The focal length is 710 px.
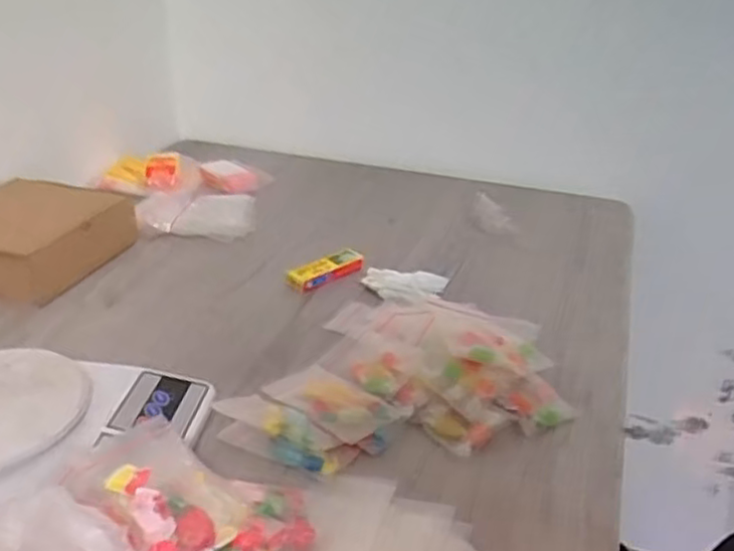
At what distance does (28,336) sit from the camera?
66.2 centimetres

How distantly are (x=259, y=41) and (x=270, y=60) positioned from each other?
0.042m

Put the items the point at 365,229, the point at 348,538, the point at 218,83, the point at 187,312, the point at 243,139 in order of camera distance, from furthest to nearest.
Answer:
the point at 243,139 > the point at 218,83 > the point at 365,229 > the point at 187,312 > the point at 348,538

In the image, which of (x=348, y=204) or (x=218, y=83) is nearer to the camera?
(x=348, y=204)

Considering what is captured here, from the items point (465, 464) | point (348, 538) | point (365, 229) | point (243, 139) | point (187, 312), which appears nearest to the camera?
point (348, 538)

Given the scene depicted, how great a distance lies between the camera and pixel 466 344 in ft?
1.757

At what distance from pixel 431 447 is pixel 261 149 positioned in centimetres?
69.3

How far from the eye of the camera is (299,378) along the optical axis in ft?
1.824

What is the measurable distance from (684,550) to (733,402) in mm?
297

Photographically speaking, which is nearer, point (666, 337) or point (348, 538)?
point (348, 538)

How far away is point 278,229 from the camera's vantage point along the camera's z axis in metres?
0.828

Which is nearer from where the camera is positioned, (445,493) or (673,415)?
(445,493)

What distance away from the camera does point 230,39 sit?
84.7cm

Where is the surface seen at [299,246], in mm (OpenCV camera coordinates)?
(-76, -32, 795)

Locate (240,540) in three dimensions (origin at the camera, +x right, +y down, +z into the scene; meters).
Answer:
(-0.071, 0.150, 0.401)

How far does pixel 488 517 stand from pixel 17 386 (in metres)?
0.350

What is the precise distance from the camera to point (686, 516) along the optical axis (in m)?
1.168

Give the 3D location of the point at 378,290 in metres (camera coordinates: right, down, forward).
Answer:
(0.012, 0.015, 0.707)

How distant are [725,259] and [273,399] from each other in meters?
0.674

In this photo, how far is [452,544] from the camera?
1.443ft

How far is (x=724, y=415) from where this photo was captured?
107.4cm

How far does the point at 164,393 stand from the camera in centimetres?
54.2

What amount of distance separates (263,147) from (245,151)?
0.143 feet
